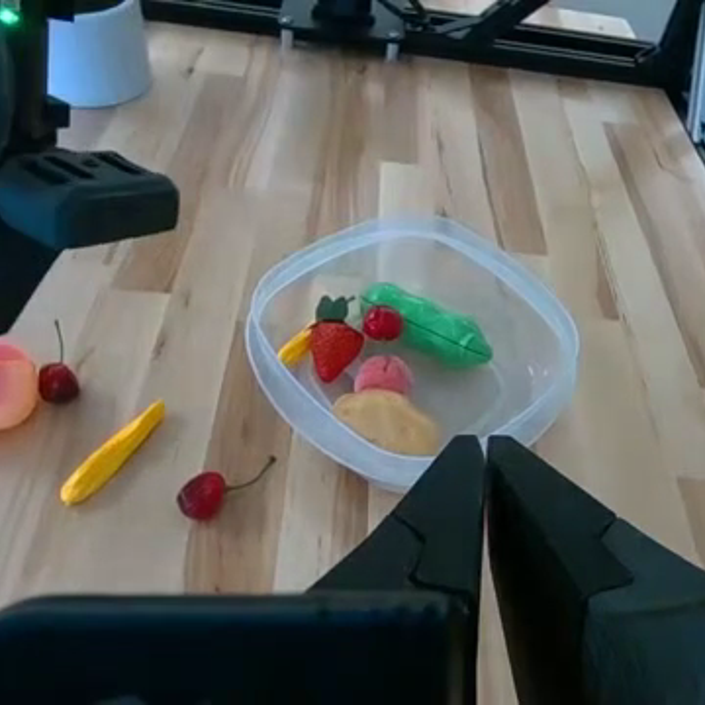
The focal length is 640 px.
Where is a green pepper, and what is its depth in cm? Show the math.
Position in the image: (441, 331)
Edges: (362, 293), (490, 357)
Size in the image = √((490 - 362)² + (357 - 293)²) = 143 px
True size ≈ 8.8 cm
Depth = focal length · true size / size in the image = 640 · 8.8 / 143 = 39.4 cm
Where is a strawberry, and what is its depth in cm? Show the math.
Position in the image: (337, 343)
Edges: (336, 298), (336, 376)
Size in the image = 376 - 298 = 78 px
True size ≈ 4.7 cm
Depth = focal length · true size / size in the image = 640 · 4.7 / 78 = 38.6 cm
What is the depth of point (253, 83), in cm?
58.1
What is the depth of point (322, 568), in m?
0.314
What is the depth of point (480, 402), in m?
0.390
